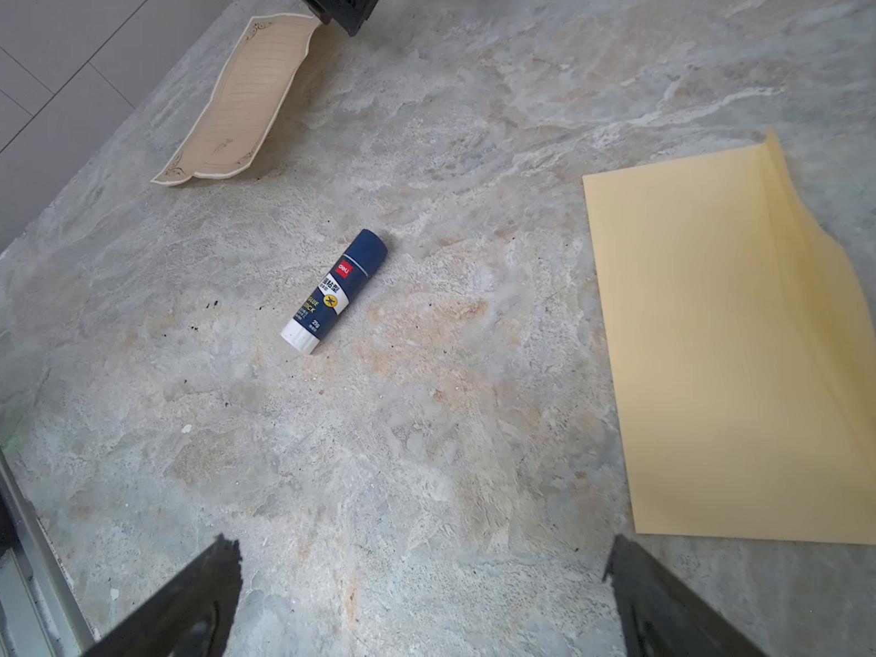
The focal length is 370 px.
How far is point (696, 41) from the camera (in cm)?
28.6
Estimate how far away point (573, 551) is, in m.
0.20
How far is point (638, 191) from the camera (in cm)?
25.5
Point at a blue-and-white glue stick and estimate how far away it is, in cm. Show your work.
Pixel: (361, 260)
Endpoints: (293, 345), (378, 238)
Apparent size = sqrt((378 - 293)^2 + (345 - 238)^2) = 137 px
Physical size ≈ 9.6 cm
Distance from the camera = focal length * physical size / apparent size = 370 * 9.6 / 137 = 25.9 cm
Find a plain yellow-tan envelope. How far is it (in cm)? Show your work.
Pixel: (768, 450)
Endpoints: (700, 156), (786, 539)
Apparent size = sqrt((786 - 700)^2 + (539 - 156)^2) = 393 px
Physical size ≈ 21.7 cm
Distance from the camera = focal length * physical size / apparent size = 370 * 21.7 / 393 = 20.4 cm
